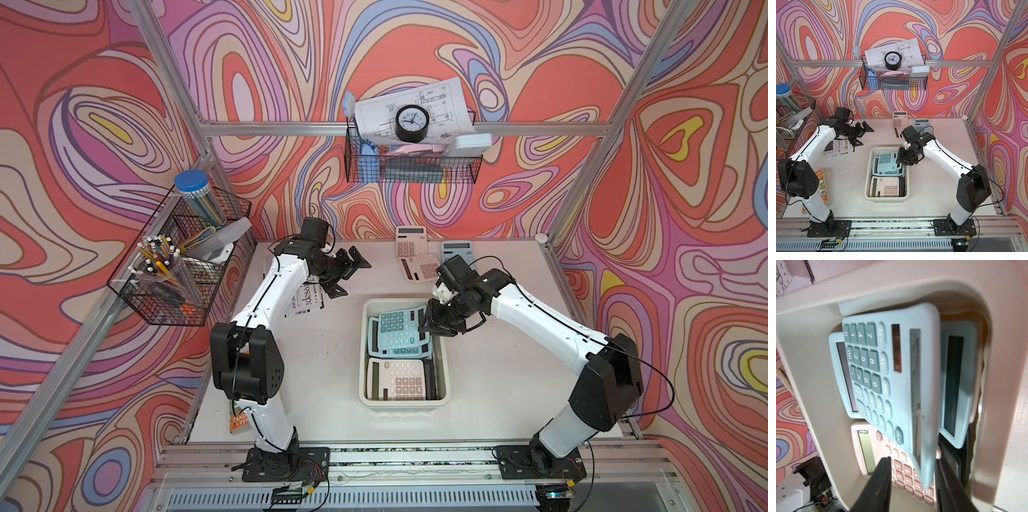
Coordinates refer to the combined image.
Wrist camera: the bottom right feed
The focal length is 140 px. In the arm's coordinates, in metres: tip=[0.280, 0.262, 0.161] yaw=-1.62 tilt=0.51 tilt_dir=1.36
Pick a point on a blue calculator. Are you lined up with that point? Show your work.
Blue calculator: at (895, 368)
Going straight down, the gripper lands at: (922, 456)
Gap right in the picture ~ -0.035 m
Gap up in the picture ~ 0.052 m
Picture right, in the arm's axes = (cos(yaw), sin(yaw)) = (cos(-1.62), sin(-1.62)) = (-0.049, -0.999)
Picture up, in the arm's axes = (-sin(yaw), cos(yaw)) = (0.999, -0.049)
Move = gap right * picture right + gap up * picture up = -0.035 * (-0.049, -0.999) + 0.052 * (0.999, -0.049) = (0.054, 0.032) m
New position = tip + move = (0.280, 0.262) + (0.054, 0.032) = (0.334, 0.294) m
Distance to move = sqrt(0.054**2 + 0.032**2) = 0.063 m
Lined up (within 0.02 m)? 0.063 >= 0.02, so no
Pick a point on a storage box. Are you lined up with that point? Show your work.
Storage box: at (808, 373)
Going straight down, the gripper lands at: (922, 456)
Gap right in the picture ~ -0.159 m
Gap up in the picture ~ 0.032 m
Picture right, in the arm's axes = (cos(yaw), sin(yaw)) = (cos(-1.62), sin(-1.62)) = (-0.049, -0.999)
Picture up, in the arm's axes = (-sin(yaw), cos(yaw)) = (0.999, -0.049)
Move = gap right * picture right + gap up * picture up = -0.159 * (-0.049, -0.999) + 0.032 * (0.999, -0.049) = (0.040, 0.157) m
New position = tip + move = (0.280, 0.262) + (0.040, 0.157) = (0.320, 0.419) m
Distance to move = sqrt(0.040**2 + 0.157**2) = 0.162 m
Lined up (within 0.02 m)? 0.162 >= 0.02, so no
